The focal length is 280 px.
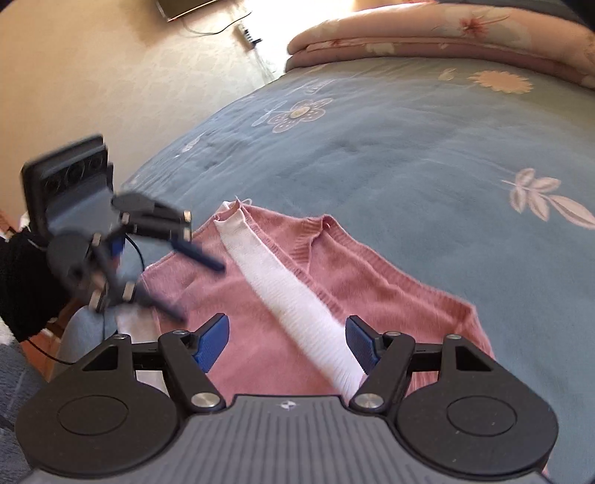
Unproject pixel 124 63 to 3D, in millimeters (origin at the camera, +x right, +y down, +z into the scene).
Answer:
(-988, -1154, 1129)

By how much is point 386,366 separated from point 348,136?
39.8 centimetres

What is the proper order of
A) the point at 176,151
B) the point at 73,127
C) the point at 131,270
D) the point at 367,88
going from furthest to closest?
the point at 73,127
the point at 176,151
the point at 367,88
the point at 131,270

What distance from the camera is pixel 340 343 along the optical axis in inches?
6.96

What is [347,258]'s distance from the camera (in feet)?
0.79

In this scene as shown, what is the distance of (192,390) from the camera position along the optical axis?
0.06 m

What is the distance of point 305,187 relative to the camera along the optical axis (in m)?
0.35

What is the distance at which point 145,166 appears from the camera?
1.01 meters

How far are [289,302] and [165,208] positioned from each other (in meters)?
0.15

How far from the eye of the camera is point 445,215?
22.7 centimetres

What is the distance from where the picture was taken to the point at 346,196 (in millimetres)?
307

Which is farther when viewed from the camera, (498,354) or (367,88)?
(367,88)

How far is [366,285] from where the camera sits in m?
0.21

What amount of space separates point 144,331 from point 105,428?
27.3cm

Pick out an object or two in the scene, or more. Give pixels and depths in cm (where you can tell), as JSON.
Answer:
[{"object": "blue bedspread", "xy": [409, 167], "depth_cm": 29.3}, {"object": "white band", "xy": [297, 298]}, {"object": "folded quilt", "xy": [446, 37]}, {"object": "sweater", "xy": [282, 335], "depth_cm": 19.6}, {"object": "floor", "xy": [93, 75], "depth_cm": 105.5}]

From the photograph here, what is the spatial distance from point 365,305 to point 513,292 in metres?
0.12

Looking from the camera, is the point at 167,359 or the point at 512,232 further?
the point at 512,232

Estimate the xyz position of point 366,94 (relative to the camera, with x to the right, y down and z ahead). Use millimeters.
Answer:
(163, -344, 501)
